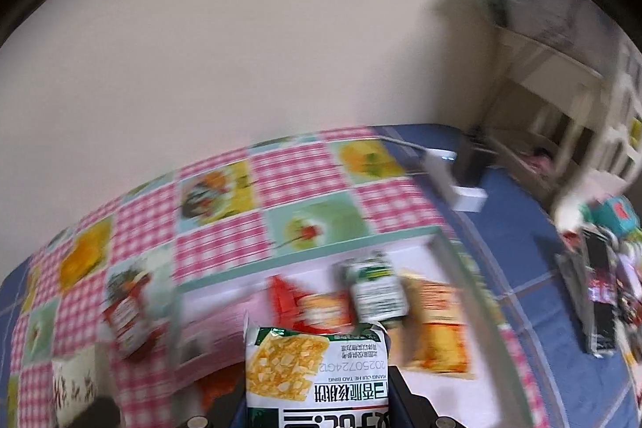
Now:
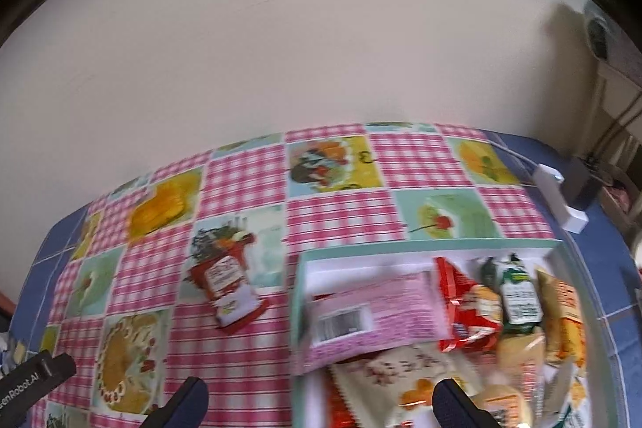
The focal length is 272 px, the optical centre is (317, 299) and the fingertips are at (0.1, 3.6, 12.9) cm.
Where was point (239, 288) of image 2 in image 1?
[135, 324]
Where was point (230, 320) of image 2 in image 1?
[129, 353]
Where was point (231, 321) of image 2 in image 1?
[130, 354]
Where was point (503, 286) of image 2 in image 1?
[355, 287]
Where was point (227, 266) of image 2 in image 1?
[126, 307]
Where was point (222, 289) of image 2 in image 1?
[124, 327]
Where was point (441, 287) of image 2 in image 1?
[273, 304]
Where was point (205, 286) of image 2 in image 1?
[113, 326]
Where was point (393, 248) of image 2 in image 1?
[256, 268]
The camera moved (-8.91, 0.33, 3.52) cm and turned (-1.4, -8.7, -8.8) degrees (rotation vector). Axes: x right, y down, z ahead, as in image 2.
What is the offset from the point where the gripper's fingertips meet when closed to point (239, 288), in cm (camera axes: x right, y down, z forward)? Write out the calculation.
Same point in image 1: (135, 324)
Lens distortion: too large to triangulate
Depth by eye ≈ 23.4 cm
Right of the camera ≈ -7.0 cm
Down from the camera ≈ -1.0 cm
From the fingertips = (right, down, depth) - fingertips = (-7.0, -1.0, 23.4) - (0.1, 3.6, 12.9) = (-7.1, -4.6, 10.5) cm
Between the fingers? no
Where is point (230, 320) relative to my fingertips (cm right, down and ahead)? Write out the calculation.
Same point in image 1: (129, 353)
Lens distortion: too large to triangulate
Depth by eye ≈ 22.3 cm
Right of the camera ≈ -7.5 cm
Down from the camera ≈ 1.8 cm
From the fingertips = (right, down, depth) - fingertips = (-7.5, 1.8, 22.3) - (0.1, 3.6, 12.9) = (-7.6, -1.8, 9.4) cm
Between the fingers? no
